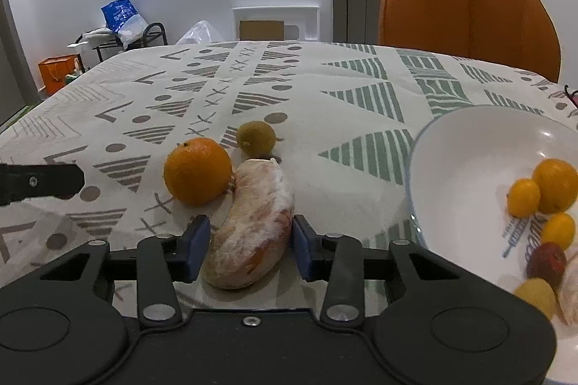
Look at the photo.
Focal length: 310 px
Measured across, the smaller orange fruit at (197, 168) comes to 43 mm.
